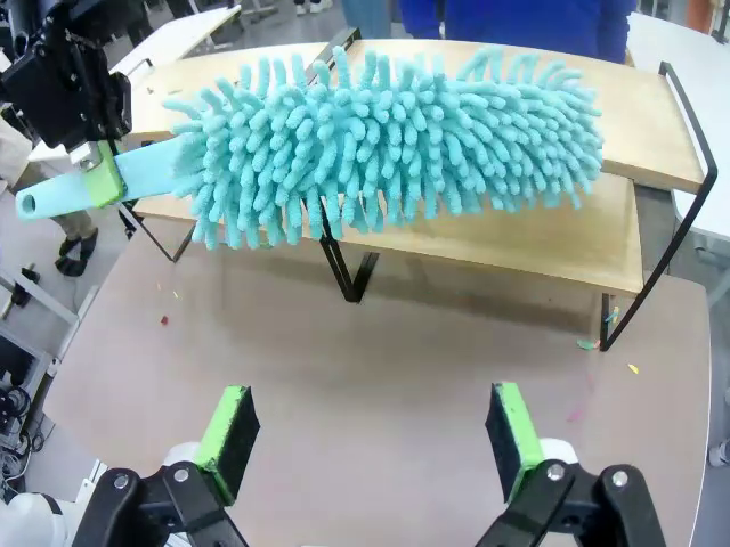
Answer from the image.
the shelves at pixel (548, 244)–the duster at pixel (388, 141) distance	13.0in
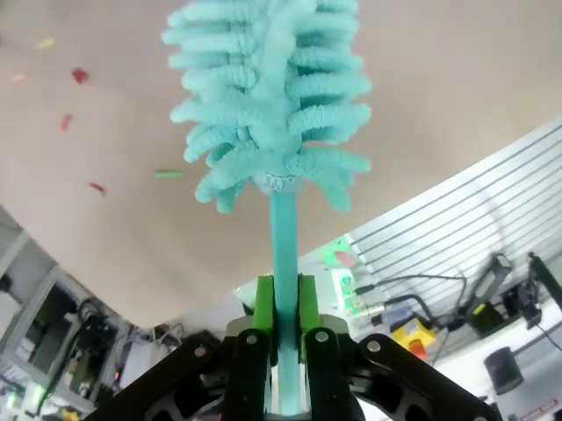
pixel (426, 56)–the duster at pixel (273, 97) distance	8.5in
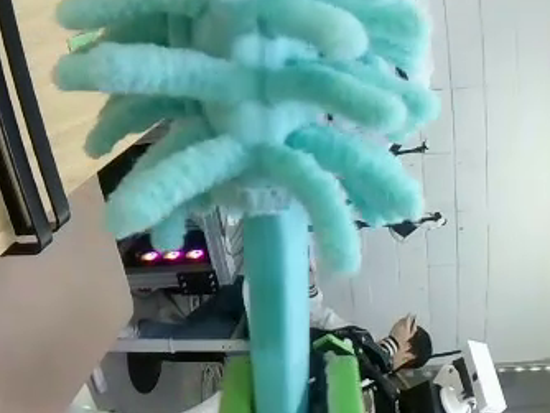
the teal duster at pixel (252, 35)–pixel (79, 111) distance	9.5in
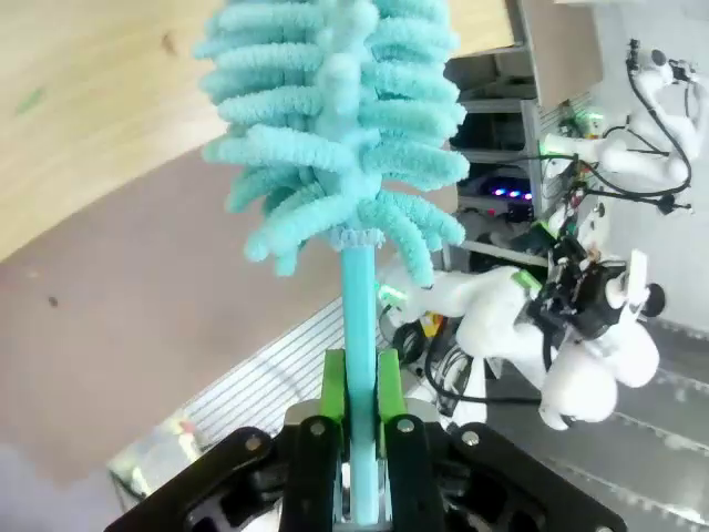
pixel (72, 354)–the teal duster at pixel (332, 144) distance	25.5in
